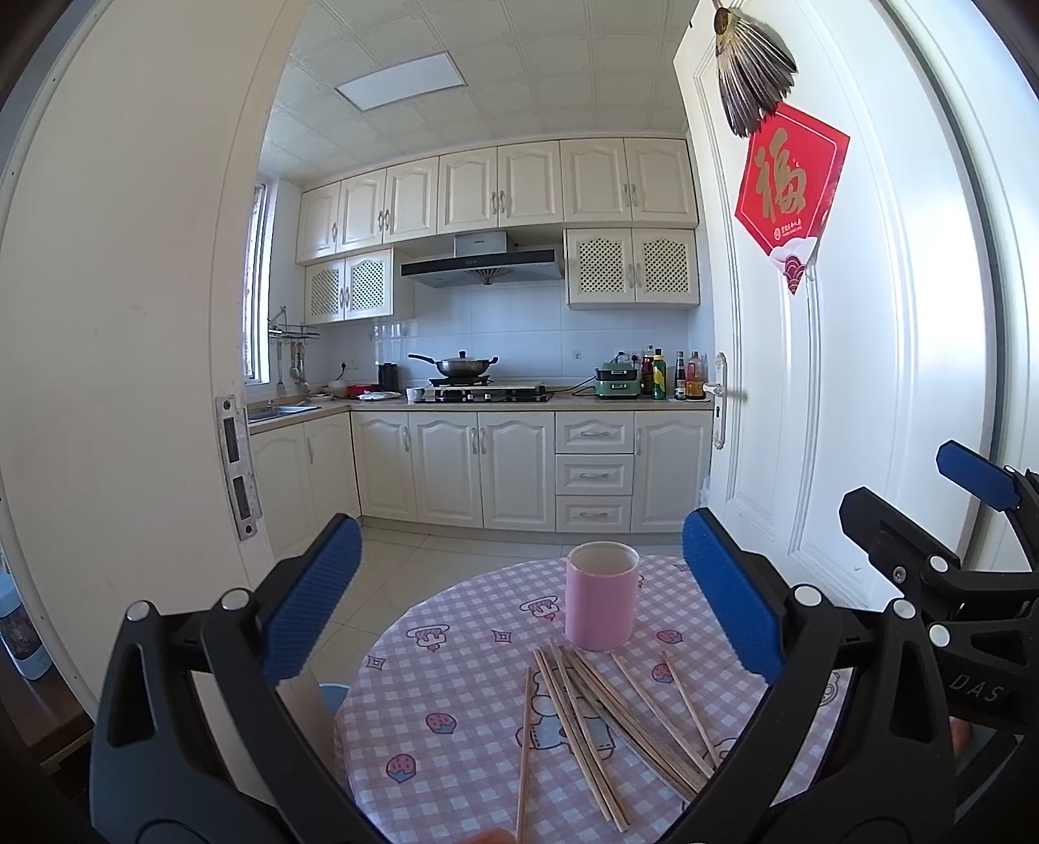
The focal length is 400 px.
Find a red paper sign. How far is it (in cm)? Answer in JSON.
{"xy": [795, 156], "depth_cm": 49.5}
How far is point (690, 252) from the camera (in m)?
2.030
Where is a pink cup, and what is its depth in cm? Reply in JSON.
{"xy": [593, 613], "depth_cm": 38.0}
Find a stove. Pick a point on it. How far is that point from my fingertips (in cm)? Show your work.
Where the fingertips would meet: at (522, 505), depth ≈ 13.1 cm
Stove: at (452, 391), depth ≈ 225.7 cm
Ahead = object depth - fingertip depth = 225.7 - 13.1 = 212.6 cm
Right of the fingertips ≈ -39.7 cm
Down from the fingertips ≈ -8.7 cm
Distance = √(ahead² + right² + down²) = √(212.6² + (-39.7)² + (-8.7)²) = 216.4 cm
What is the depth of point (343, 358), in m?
2.785
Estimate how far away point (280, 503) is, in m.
1.576
